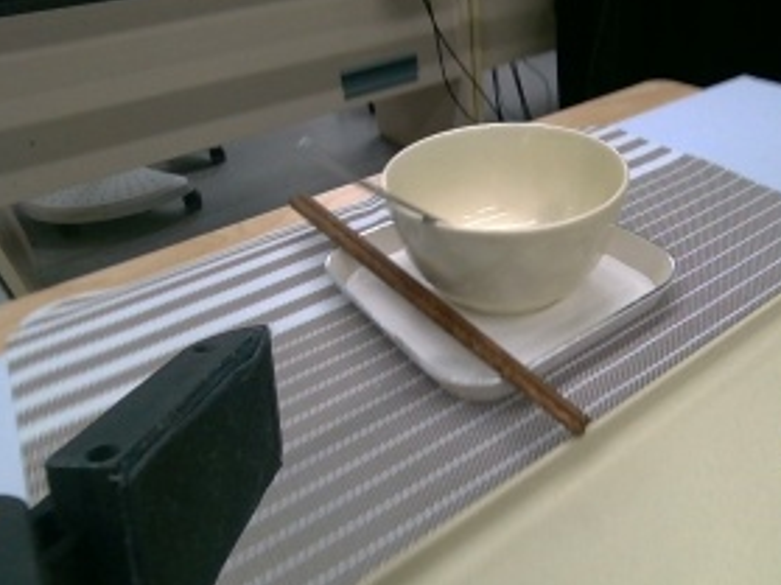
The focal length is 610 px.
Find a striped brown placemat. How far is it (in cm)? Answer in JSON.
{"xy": [398, 452], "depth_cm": 24.8}
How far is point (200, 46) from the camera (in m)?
1.202
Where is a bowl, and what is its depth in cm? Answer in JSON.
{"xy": [519, 183], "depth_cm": 34.8}
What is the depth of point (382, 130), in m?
2.133
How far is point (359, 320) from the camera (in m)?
0.321
